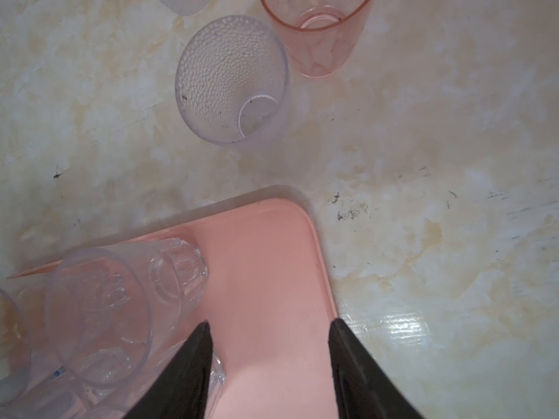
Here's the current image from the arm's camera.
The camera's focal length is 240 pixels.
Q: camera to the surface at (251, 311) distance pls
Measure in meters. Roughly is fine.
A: about 0.22 m
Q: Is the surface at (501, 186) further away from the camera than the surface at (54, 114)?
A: nope
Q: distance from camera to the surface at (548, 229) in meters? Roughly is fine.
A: about 0.18 m
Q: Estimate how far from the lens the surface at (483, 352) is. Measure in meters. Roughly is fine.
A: about 0.19 m
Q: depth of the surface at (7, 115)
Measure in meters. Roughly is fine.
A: about 0.27 m
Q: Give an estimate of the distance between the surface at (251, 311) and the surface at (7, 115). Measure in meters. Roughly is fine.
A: about 0.37 m
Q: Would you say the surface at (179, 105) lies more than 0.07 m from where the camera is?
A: yep
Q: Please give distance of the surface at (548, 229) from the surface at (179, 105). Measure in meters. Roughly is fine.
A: about 0.27 m
